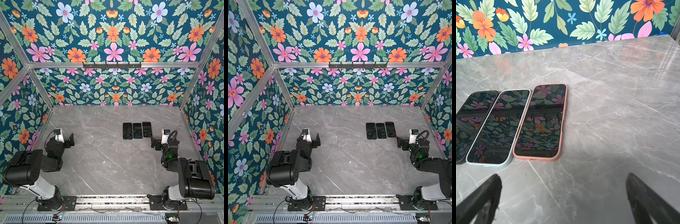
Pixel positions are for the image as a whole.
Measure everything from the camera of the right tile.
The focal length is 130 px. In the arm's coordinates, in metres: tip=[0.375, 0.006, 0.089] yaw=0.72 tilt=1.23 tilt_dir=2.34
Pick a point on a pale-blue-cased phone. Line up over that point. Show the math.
Pale-blue-cased phone: at (499, 127)
Going straight down, the gripper lands at: (570, 200)
Gap right in the picture ≈ -0.119 m
Gap up in the picture ≈ 0.103 m
Picture right, in the arm's axes = (cos(yaw), sin(yaw)) = (cos(0.72), sin(0.72)) = (0.752, 0.659)
Picture up, in the arm's axes = (-sin(yaw), cos(yaw)) = (-0.659, 0.752)
Move = gap right · picture right + gap up · picture up = -0.119 · (0.752, 0.659) + 0.103 · (-0.659, 0.752) = (-0.157, -0.001) m
Goal = tip + move = (0.375, 0.006) + (-0.157, -0.001) = (0.218, 0.005) m
Distance to move = √((-0.157)² + (-0.001)²) = 0.157 m
Lined up already (within 0.02 m)? 0.157 ≥ 0.02, so no
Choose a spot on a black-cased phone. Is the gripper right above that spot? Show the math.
Black-cased phone: at (463, 128)
Going straight down, the gripper lands at: (570, 200)
Gap right in the picture ≈ -0.194 m
Gap up in the picture ≈ 0.110 m
Picture right, in the arm's axes = (cos(yaw), sin(yaw)) = (cos(0.72), sin(0.72)) = (0.752, 0.659)
Picture up, in the arm's axes = (-sin(yaw), cos(yaw)) = (-0.659, 0.752)
Move = gap right · picture right + gap up · picture up = -0.194 · (0.752, 0.659) + 0.110 · (-0.659, 0.752) = (-0.218, -0.045) m
Goal = tip + move = (0.375, 0.006) + (-0.218, -0.045) = (0.157, -0.039) m
Distance to move = √((-0.218)² + (-0.045)²) = 0.223 m
Lined up (within 0.02 m)? 0.223 ≥ 0.02, so no
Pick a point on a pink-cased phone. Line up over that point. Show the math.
Pink-cased phone: at (541, 120)
Going straight down, the gripper lands at: (570, 200)
Gap right in the picture ≈ -0.042 m
Gap up in the picture ≈ 0.107 m
Picture right, in the arm's axes = (cos(yaw), sin(yaw)) = (cos(0.72), sin(0.72)) = (0.752, 0.659)
Picture up, in the arm's axes = (-sin(yaw), cos(yaw)) = (-0.659, 0.752)
Move = gap right · picture right + gap up · picture up = -0.042 · (0.752, 0.659) + 0.107 · (-0.659, 0.752) = (-0.102, 0.053) m
Goal = tip + move = (0.375, 0.006) + (-0.102, 0.053) = (0.273, 0.059) m
Distance to move = √((-0.102)² + 0.053²) = 0.115 m
Lined up already (within 0.02 m)? 0.115 ≥ 0.02, so no
